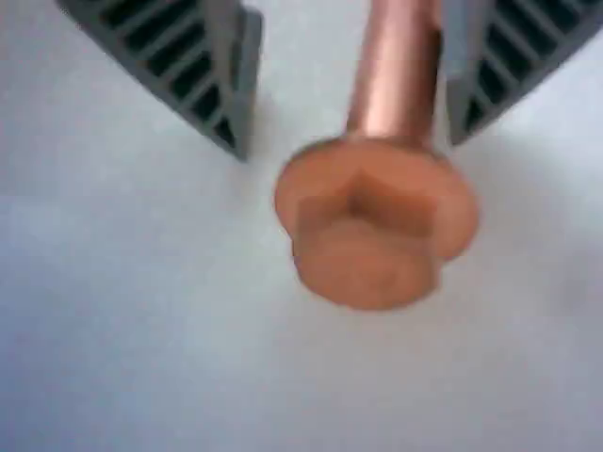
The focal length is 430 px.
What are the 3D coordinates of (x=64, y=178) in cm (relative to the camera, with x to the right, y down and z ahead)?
(-6.2, -1.2, 11.8)

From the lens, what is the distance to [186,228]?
0.394ft

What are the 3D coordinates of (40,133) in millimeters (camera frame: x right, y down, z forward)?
(-66, -23, 113)

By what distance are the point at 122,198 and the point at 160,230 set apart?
0.53 inches

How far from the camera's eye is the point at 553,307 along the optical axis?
0.374ft

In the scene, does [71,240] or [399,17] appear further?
[71,240]

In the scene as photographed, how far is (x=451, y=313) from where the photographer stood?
12.0 cm

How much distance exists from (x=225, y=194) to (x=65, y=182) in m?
0.046

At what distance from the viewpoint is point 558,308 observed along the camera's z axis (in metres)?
0.114

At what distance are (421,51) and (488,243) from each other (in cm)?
5.6

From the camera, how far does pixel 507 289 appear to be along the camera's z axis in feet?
0.373

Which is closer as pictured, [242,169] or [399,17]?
[399,17]

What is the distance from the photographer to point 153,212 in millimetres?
119

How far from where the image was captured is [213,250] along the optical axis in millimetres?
122

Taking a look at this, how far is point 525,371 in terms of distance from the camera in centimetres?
12.6

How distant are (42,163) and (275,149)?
0.065 meters
